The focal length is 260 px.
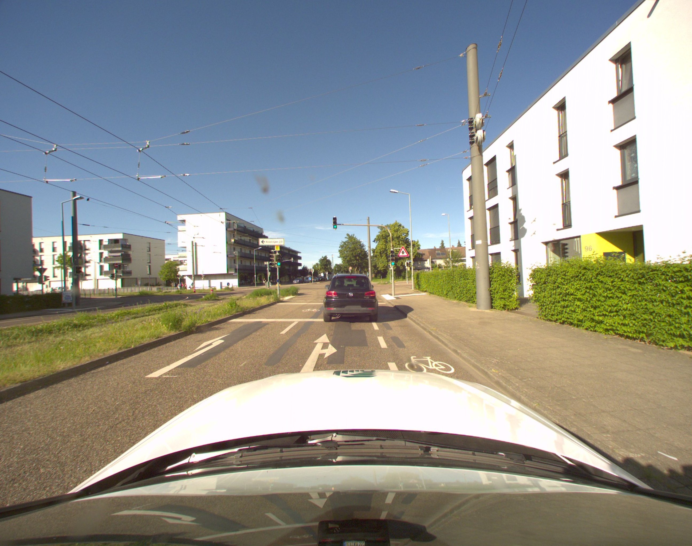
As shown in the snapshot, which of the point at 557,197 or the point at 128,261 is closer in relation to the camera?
the point at 557,197

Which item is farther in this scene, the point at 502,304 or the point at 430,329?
the point at 502,304

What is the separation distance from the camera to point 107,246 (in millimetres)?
57623

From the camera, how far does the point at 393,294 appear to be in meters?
18.5

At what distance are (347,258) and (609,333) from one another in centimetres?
6160

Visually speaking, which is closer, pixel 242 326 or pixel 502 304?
pixel 242 326

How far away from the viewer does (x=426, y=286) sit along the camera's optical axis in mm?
18900

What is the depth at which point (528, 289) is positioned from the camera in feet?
24.9

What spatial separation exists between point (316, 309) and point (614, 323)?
32.1 ft

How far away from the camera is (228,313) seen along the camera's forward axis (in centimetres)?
994

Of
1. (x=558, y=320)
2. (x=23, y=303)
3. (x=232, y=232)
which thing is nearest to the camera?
(x=558, y=320)

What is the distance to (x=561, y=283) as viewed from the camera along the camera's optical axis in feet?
21.2

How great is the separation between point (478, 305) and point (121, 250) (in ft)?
245

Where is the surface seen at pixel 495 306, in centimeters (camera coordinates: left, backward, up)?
(-539, -965, -129)

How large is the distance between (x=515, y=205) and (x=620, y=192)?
19.0 feet

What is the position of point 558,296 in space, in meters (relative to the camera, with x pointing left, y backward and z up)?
(-5.29, -6.61, -0.64)

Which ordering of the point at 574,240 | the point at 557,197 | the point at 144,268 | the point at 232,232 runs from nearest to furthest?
the point at 557,197 < the point at 574,240 < the point at 232,232 < the point at 144,268

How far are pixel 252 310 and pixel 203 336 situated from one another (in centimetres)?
483

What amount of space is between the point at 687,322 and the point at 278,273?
75192mm

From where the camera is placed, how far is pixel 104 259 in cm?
5737

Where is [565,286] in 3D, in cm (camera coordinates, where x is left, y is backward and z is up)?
(-525, -634, -37)

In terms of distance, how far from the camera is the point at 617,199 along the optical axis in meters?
8.48

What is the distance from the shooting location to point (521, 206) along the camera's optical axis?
13142mm
